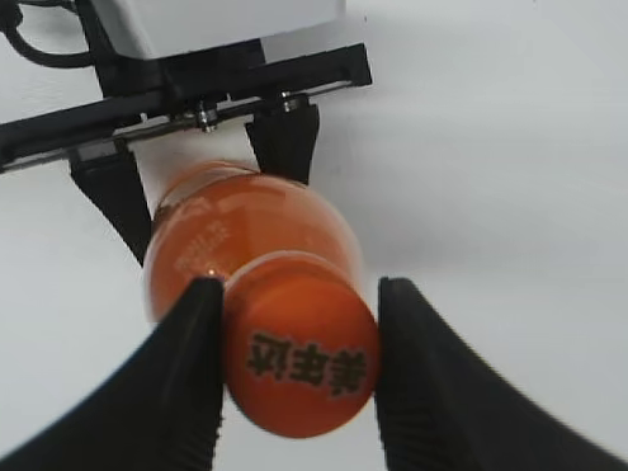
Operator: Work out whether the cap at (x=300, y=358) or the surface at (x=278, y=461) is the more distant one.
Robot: the surface at (x=278, y=461)
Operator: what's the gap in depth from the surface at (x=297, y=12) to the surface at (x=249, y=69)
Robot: about 5.6cm
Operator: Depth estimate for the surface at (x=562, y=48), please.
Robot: about 35.8cm
